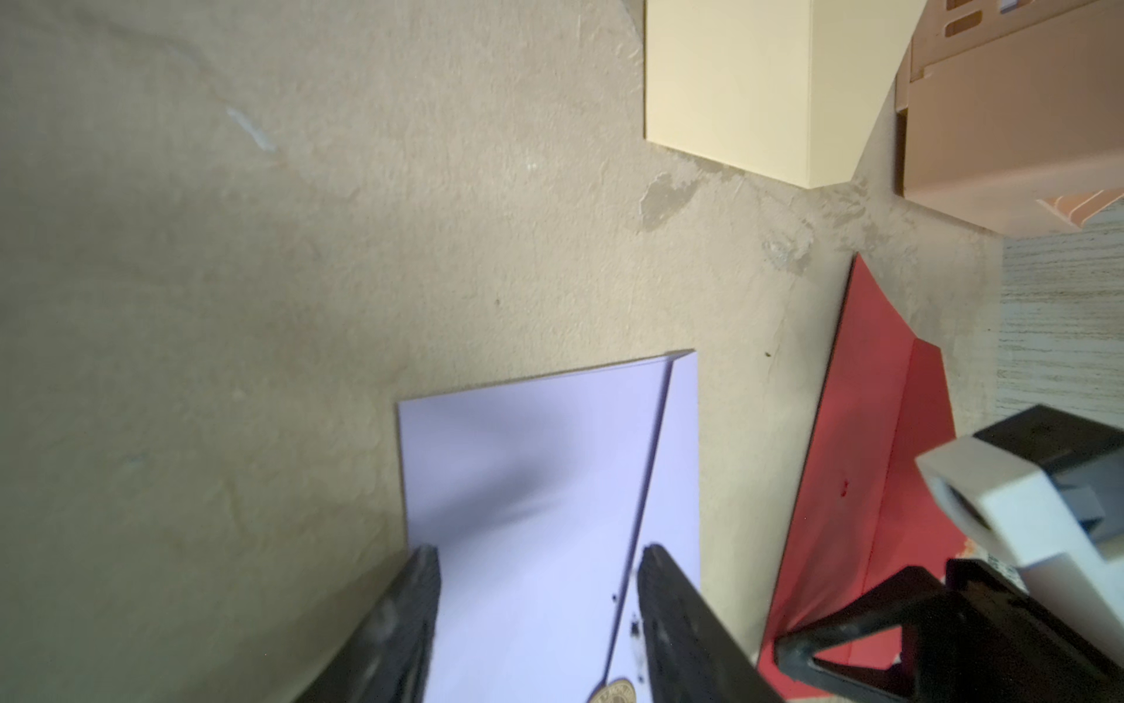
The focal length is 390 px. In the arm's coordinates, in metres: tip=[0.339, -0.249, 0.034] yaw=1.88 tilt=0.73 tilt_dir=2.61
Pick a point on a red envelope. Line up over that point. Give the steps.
Red envelope: pixel (868, 525)
Spot straight below the gripper: (509, 533)
Error right in the image ≈ 0.257 m
Error up in the image ≈ -0.061 m, after correcting for the viewing angle (in raw pixels, the point is above the landing spot)
Image right, in the arm's axes = (cos(yaw), sin(yaw)) = (cos(1.88), sin(1.88)) = (-0.304, 0.953)
Image up, in the arm's axes = (-sin(yaw), cos(yaw)) = (-0.953, -0.304)
Move = error right × image right + error up × image up = 0.257 × (-0.304, 0.953) + (-0.061) × (-0.953, -0.304) = (-0.020, 0.263) m
New position = tip + move = (0.339, -0.249) + (-0.020, 0.263) = (0.319, 0.014) m
Length of the move = √((-0.020)² + 0.263²) = 0.264 m
Lined up already (within 0.02 m)? 0.264 ≥ 0.02, so no
